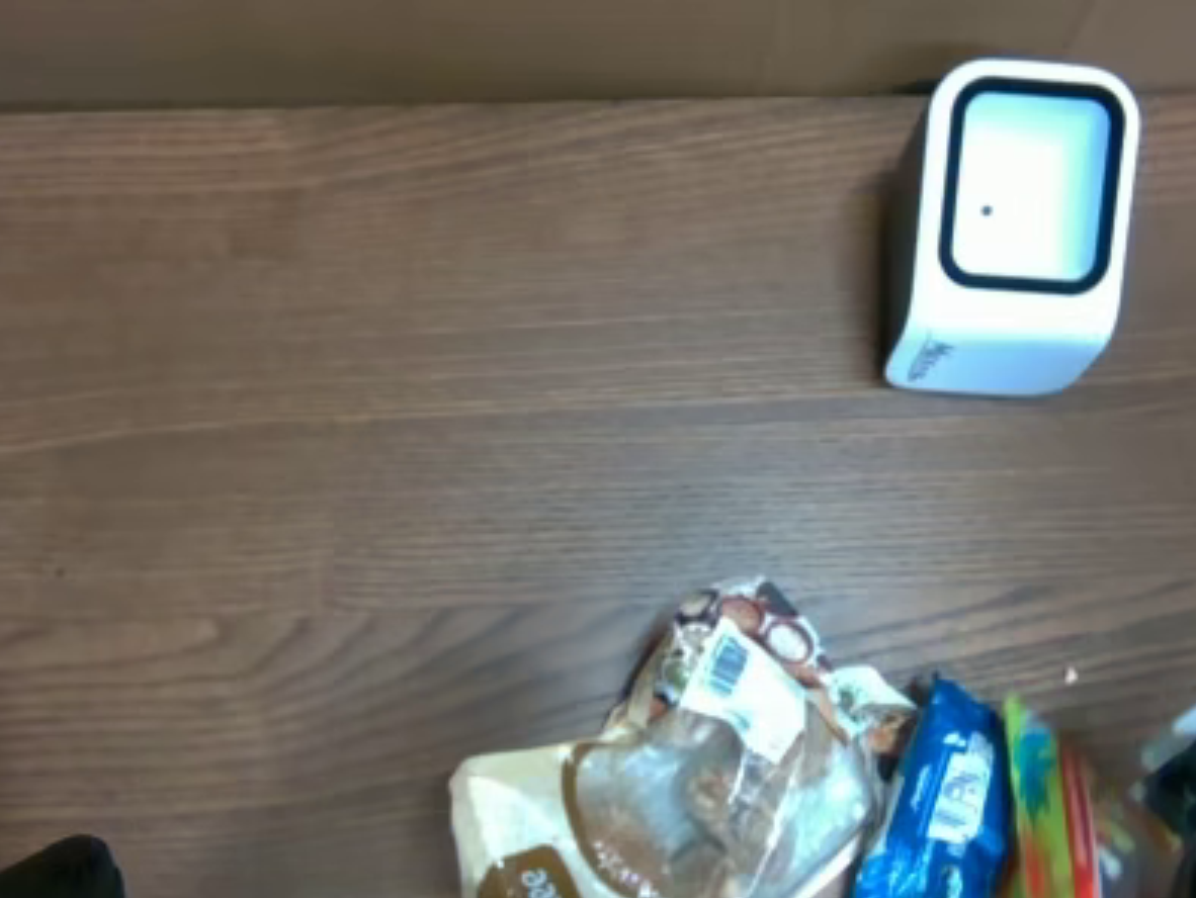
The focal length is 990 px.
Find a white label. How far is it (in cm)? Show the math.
Location: (742, 693)
Edge pixels: (701, 661), (803, 727)
Size in pixels = sqrt((803 - 701)**2 + (727 - 661)**2) = 121 px
Actual size ~ 4.9 cm
Distance from the camera = focal length * actual size / size in pixels = 990 * 4.9 / 121 = 40.1 cm
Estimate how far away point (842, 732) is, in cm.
40.4
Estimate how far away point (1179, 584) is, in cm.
45.5
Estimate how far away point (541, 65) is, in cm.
47.9
